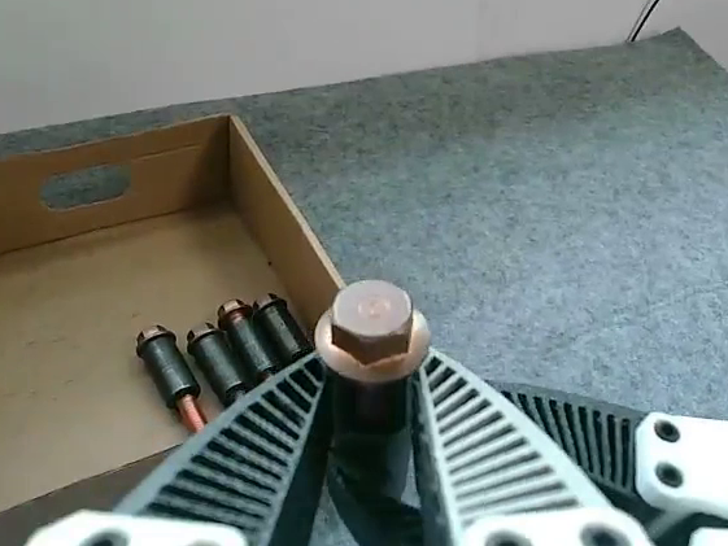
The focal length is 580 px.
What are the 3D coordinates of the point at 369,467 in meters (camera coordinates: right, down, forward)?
(0.001, 0.043, 0.129)

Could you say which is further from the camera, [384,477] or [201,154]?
[201,154]

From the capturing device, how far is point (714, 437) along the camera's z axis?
116mm

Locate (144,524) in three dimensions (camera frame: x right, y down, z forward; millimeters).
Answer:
(-28, 32, 76)

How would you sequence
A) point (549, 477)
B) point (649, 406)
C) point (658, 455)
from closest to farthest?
point (549, 477) < point (658, 455) < point (649, 406)

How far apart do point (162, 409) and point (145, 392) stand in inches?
0.52

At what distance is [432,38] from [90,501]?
43.9 centimetres

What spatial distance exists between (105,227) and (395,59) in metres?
0.286

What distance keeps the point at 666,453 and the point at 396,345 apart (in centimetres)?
5.9

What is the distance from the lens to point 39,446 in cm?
27.8

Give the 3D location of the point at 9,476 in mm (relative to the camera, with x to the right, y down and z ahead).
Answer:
(-159, 91, 268)

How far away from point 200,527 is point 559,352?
0.304 metres

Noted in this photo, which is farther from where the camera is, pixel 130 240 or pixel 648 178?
pixel 648 178

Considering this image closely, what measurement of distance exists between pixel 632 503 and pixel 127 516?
0.094 m

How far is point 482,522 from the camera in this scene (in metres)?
0.076

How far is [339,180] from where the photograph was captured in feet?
1.379

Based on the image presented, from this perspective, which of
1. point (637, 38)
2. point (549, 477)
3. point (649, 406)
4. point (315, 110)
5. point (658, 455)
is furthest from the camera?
point (637, 38)

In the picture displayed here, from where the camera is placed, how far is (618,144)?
502mm

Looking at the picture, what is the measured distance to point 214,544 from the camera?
7.3 centimetres

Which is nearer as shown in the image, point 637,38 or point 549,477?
point 549,477

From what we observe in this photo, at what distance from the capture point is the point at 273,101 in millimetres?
471

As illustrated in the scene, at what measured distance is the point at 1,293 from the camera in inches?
12.67

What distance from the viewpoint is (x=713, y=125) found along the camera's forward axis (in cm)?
54.3
